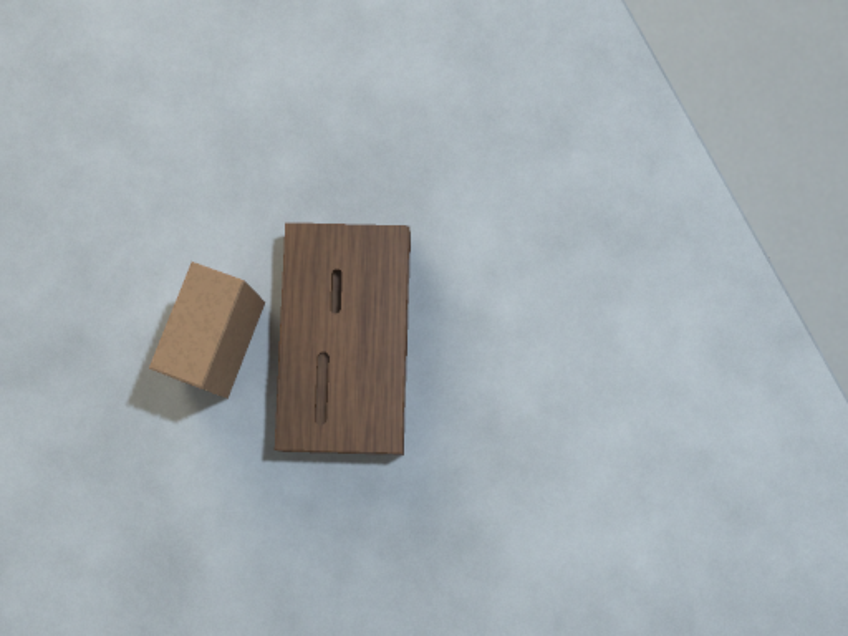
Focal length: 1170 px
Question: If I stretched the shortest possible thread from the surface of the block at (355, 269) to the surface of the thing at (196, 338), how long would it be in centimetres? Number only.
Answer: 1.0

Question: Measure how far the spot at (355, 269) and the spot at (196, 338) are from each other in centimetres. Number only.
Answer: 8.1

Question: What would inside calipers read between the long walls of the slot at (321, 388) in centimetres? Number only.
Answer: 0.5

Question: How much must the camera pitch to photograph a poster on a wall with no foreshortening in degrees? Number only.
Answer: 82

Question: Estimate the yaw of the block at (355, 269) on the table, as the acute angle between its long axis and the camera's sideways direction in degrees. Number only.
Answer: 88

